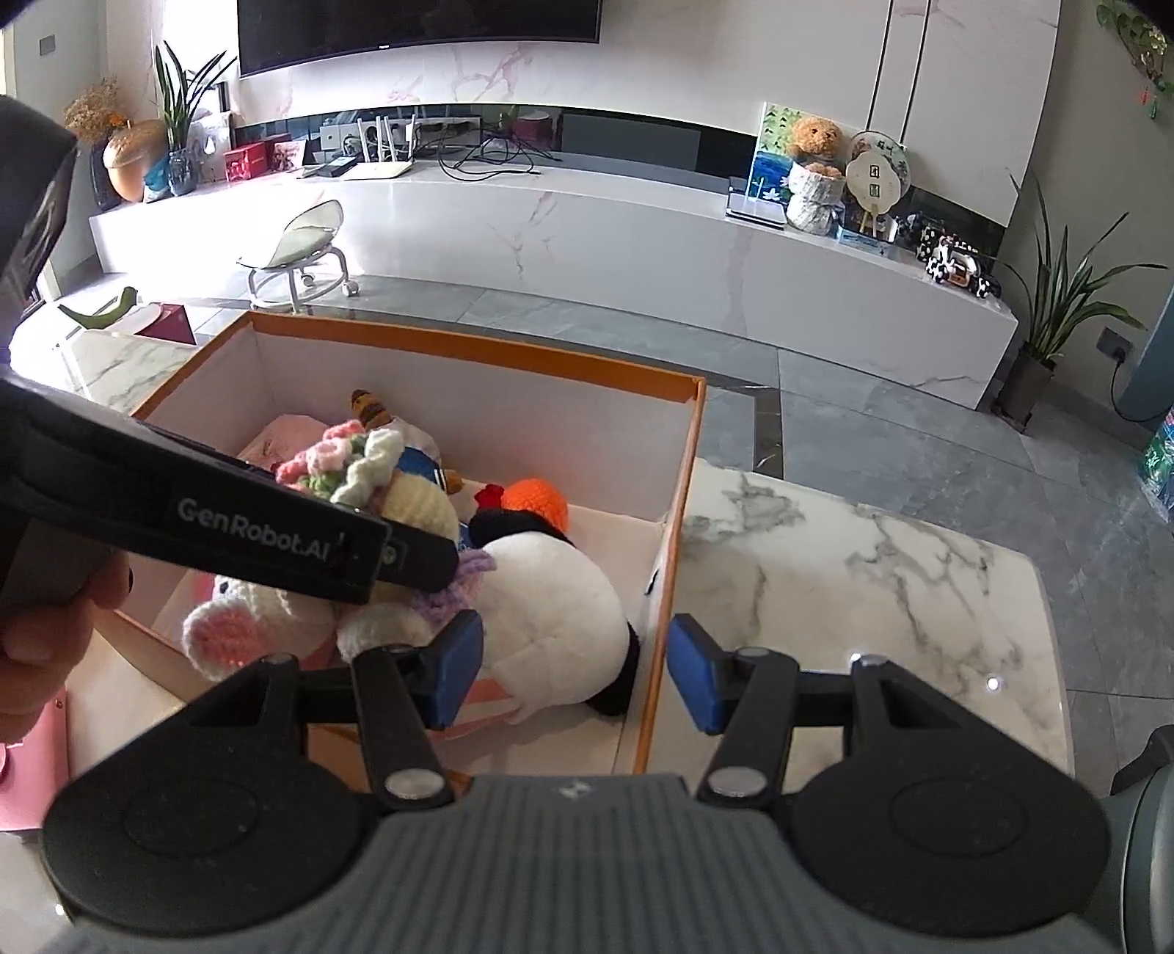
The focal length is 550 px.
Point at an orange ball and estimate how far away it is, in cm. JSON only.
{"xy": [532, 494], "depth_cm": 30.5}
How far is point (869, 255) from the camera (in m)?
1.110
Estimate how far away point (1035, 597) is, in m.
0.322
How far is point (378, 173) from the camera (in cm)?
126.4
